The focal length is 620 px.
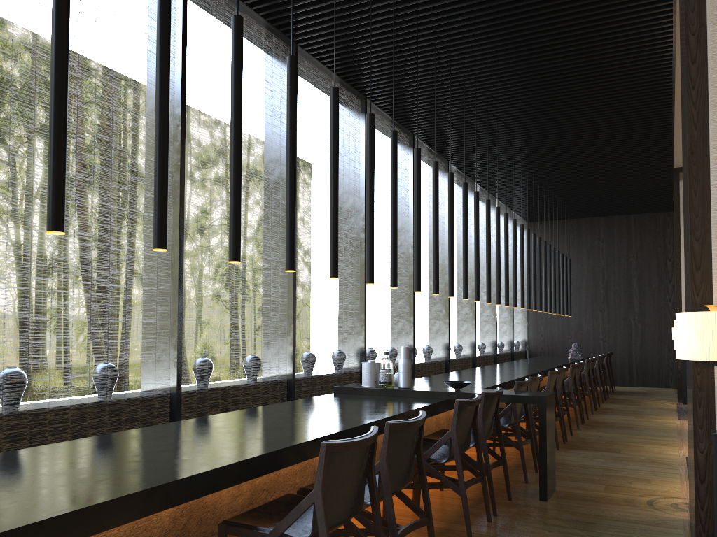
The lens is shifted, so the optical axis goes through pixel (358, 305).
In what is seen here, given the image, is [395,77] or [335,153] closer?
[335,153]

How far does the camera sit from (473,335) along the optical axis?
36.3ft

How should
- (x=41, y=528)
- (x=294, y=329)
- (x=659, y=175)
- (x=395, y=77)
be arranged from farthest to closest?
(x=659, y=175), (x=395, y=77), (x=294, y=329), (x=41, y=528)

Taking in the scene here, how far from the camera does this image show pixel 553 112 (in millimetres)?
7667

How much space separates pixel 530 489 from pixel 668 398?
321 inches

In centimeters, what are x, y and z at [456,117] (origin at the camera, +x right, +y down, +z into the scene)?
(123, -236, 781)

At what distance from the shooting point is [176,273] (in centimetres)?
441

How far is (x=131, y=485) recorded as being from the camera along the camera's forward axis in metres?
2.12

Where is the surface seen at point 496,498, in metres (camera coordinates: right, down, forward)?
(1.02, 1.43, 4.59)

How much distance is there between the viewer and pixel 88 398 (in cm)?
378

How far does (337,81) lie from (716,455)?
5.34 meters

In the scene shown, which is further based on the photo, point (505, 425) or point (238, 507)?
point (505, 425)

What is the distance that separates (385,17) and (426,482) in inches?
158

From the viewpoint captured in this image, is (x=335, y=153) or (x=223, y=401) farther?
(x=223, y=401)

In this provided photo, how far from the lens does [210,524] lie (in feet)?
9.39

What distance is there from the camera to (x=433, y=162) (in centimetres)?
584

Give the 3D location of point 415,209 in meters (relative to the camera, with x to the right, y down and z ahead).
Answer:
(0.50, -0.83, 5.40)

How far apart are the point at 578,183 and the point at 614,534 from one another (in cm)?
865

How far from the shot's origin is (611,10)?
5.26 m

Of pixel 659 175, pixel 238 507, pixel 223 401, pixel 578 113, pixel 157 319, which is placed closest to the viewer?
pixel 238 507

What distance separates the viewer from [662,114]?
7675 mm

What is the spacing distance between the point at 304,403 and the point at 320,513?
7.69 feet

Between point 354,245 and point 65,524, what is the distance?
5434 millimetres
